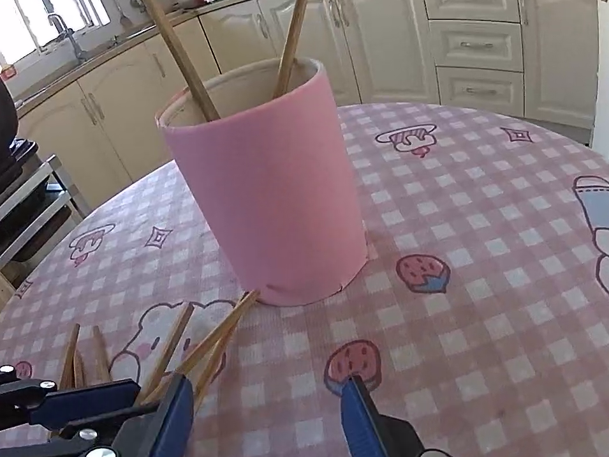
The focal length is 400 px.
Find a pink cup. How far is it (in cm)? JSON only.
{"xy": [268, 174], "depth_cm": 15.1}
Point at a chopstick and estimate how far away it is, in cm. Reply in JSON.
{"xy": [282, 70], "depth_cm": 17.2}
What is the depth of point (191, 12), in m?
1.709
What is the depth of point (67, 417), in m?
0.156
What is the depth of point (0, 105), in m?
0.644
